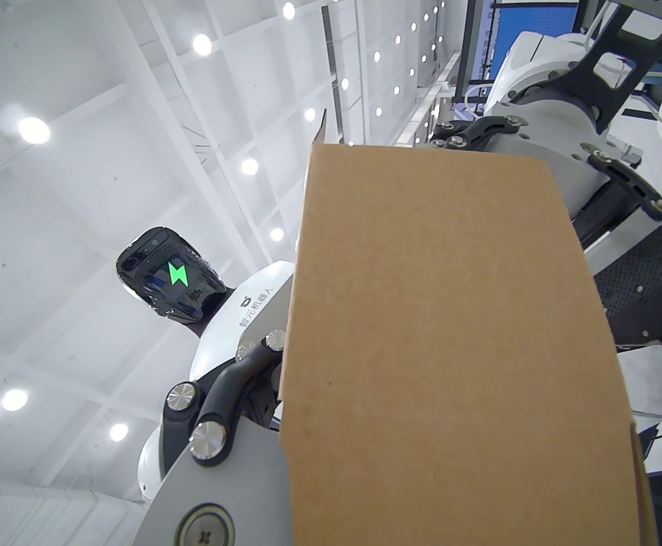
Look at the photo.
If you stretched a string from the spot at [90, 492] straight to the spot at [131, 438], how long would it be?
3.9 feet
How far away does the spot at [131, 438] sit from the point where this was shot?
Maybe 13.4 feet.
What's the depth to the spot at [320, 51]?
14.1 feet.
